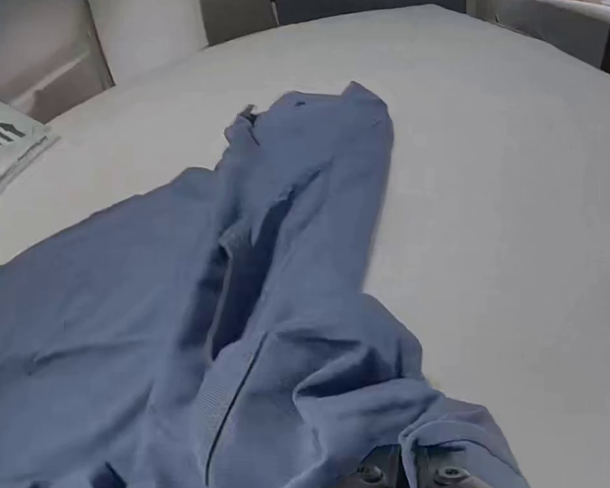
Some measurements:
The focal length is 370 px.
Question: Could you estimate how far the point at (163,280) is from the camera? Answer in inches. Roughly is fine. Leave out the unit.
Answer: 10

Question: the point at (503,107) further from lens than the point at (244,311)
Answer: Yes

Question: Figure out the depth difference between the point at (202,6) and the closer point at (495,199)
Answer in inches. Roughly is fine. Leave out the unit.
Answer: 60

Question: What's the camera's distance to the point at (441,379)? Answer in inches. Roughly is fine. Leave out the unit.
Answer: 6

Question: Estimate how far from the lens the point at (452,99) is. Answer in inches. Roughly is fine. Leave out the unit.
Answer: 15

